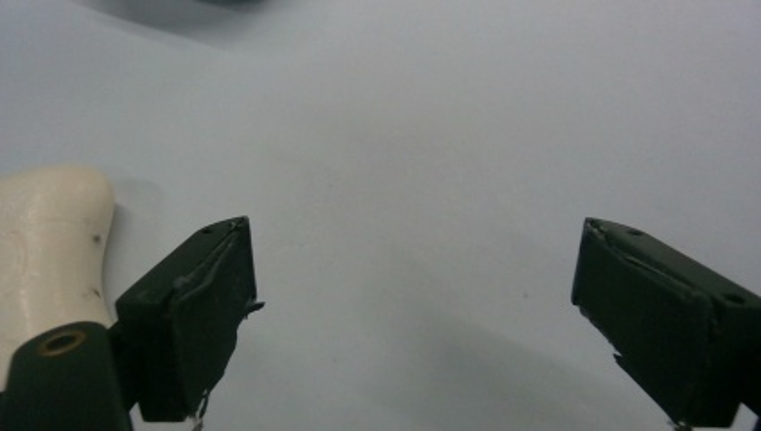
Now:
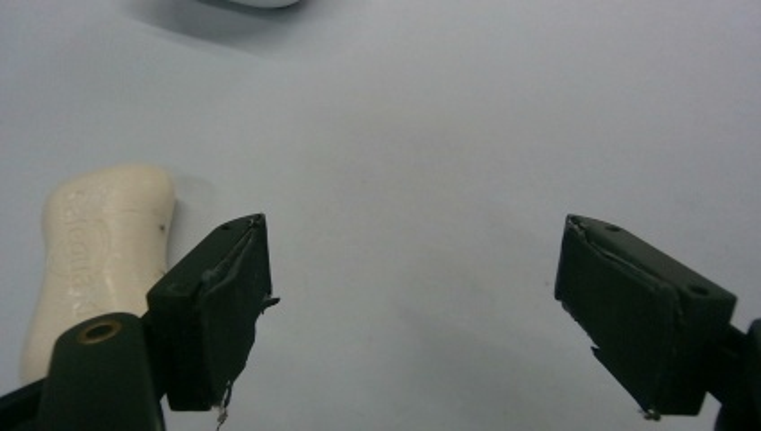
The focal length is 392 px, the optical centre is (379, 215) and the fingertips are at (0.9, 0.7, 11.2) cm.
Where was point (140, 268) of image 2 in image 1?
[65, 287]
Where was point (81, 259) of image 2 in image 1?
out of view
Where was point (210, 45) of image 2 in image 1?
[162, 35]
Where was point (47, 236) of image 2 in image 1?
out of view
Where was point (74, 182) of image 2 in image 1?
out of view
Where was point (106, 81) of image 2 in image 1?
[41, 72]
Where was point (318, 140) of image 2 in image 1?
[281, 140]
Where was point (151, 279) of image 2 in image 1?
[80, 298]
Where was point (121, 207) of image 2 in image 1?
[43, 216]
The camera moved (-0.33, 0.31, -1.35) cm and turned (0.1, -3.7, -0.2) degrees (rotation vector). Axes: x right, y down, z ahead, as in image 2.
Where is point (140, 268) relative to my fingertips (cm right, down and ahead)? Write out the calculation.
Match in image 1: (65, 287)
Lens distortion: small
With the camera's turn undone = (65, 287) rotated by (-0.1, 3.7, 0.2) degrees = (104, 283)
Shift in x = 104 − 140 = -36 px
Pixels from centre = 104 − 379 = -275 px
Depth = (focal length × move right − pixels from centre × move ahead) ÷ shift = (392 × (-0.33) − (-275) × (-1.35)) ÷ (-36) = (-129.36 − 371.25) ÷ (-36) = -500.61 ÷ (-36) = 13.9 cm
Right of the camera = (x − centre x) × depth ÷ focal length = (140 − 379) × 13.9 ÷ 392 = -8.5 cm
Down from the camera = (y − centre y) × depth ÷ focal length = (268 − 215) × 13.9 ÷ 392 = 1.9 cm
Offset = (right, down, depth) − fingertips = (-8.5, 1.9, 13.9) − (0.9, 0.7, 11.2) = (-9.4, 1.2, 2.7) cm
Is that point where the fingertips would close? no
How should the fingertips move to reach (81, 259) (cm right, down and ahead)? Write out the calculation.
Match in image 1: out of view, so can't triangulate
Estimated depth ≈ 13.5 cm
Right of the camera ≈ -10.4 cm
Down from the camera ≈ 1.6 cm
Offset = (right, down, depth) − fingertips = (-10.4, 1.6, 13.5) − (0.9, 0.7, 11.2) = (-11.3, 0.9, 2.3) cm
Is that point where the fingertips would close? no
